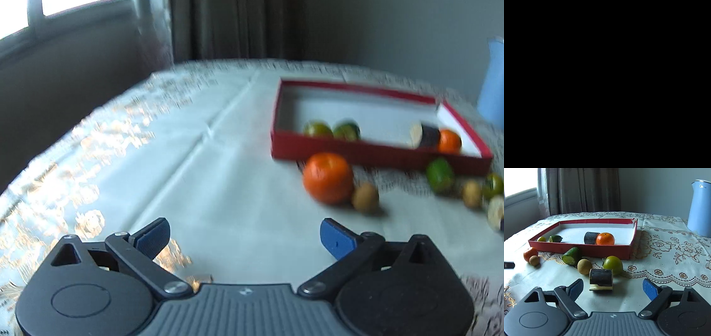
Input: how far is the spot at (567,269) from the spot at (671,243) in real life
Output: 10.9 inches.
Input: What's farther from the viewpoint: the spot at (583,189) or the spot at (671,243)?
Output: The spot at (583,189).
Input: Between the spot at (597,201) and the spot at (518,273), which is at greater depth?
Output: The spot at (597,201).
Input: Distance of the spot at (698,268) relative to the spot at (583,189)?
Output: 40.4 inches.
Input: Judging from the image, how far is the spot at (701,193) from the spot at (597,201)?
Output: 38.3 inches.
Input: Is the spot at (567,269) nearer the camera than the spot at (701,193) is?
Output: Yes.
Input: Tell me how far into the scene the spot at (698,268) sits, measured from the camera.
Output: 7.2 inches.
